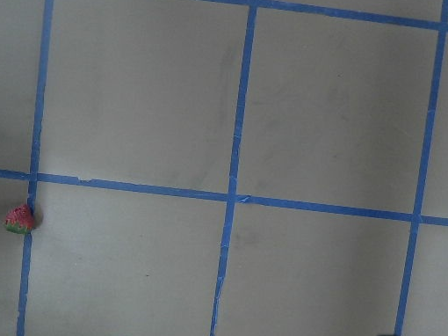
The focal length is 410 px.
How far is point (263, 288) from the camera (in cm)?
51.6
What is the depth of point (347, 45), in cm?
49.6
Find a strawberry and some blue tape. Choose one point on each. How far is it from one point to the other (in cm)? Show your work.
Strawberry: at (18, 221), depth ~ 47.4 cm
Blue tape: at (446, 3), depth ~ 49.5 cm
Difference in the image plane ~ 57.5 cm
Depth difference = 49.5 - 47.4 = 2.1 cm
Distance = sqrt(difference in the image plane**2 + depth difference**2) = sqrt(57.5**2 + 2.1**2) = 57.5 cm
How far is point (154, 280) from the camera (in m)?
0.511
